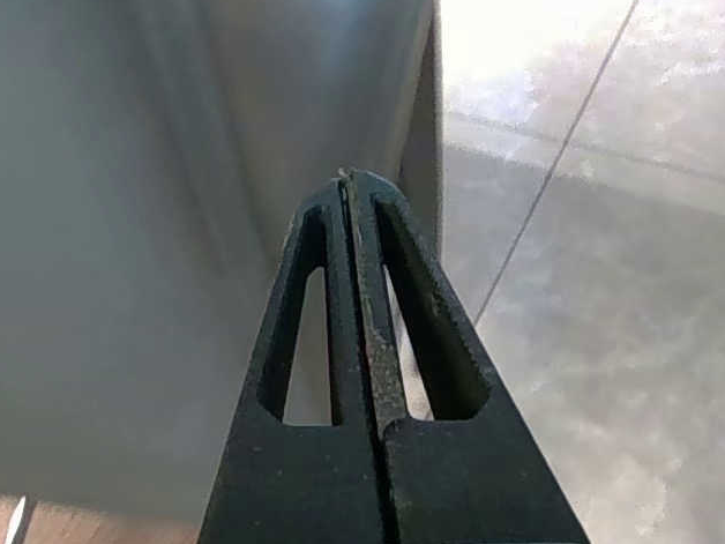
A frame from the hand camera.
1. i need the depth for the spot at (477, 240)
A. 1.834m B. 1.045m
B.
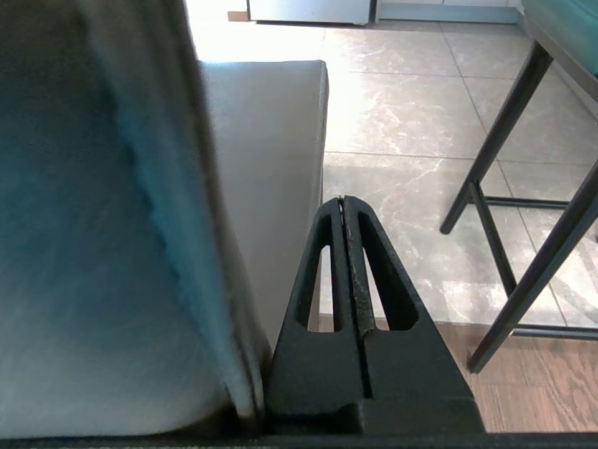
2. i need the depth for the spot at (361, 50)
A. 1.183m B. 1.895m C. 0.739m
B.
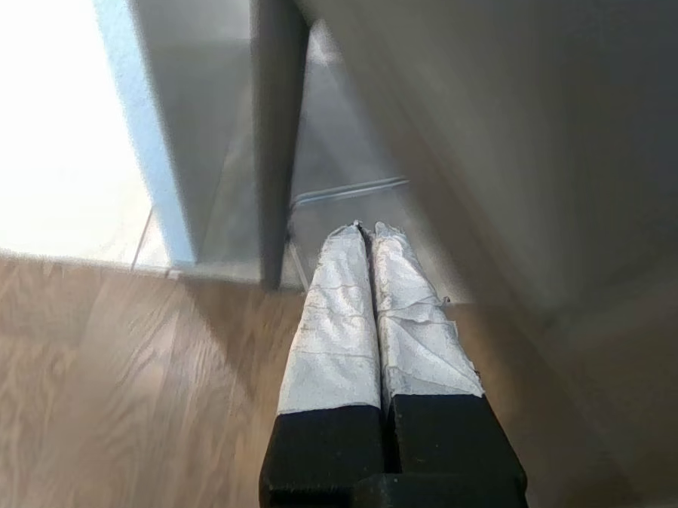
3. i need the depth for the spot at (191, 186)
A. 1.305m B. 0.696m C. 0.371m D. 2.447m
B.
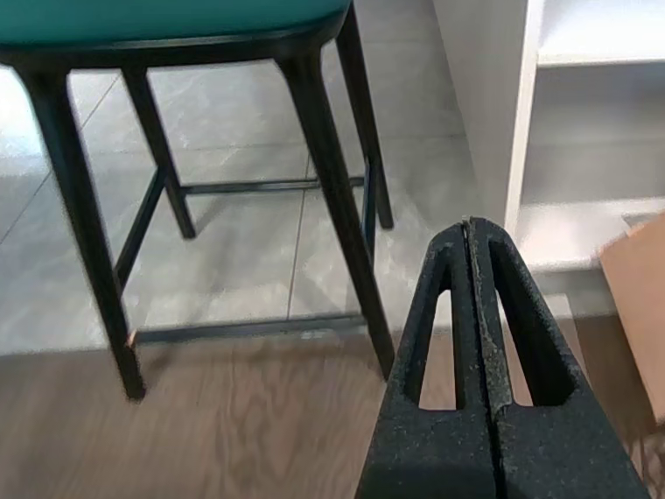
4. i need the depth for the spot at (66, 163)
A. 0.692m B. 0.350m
A.
